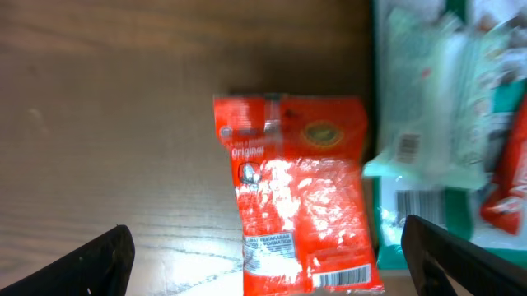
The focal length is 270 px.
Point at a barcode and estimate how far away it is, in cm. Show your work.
Pixel: (356, 275)
Opposite edges: (313, 283), (370, 273)
Apparent size = √((370 - 313)² + (283 - 273)²) = 58 px
Actual size ≈ 4.4 cm
Depth = focal length × actual size / apparent size = 270 × 4.4 / 58 = 20.5 cm
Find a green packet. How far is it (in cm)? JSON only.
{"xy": [447, 205], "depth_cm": 21.2}
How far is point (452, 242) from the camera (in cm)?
7.2
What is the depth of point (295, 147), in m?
0.188
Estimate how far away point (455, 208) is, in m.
0.212
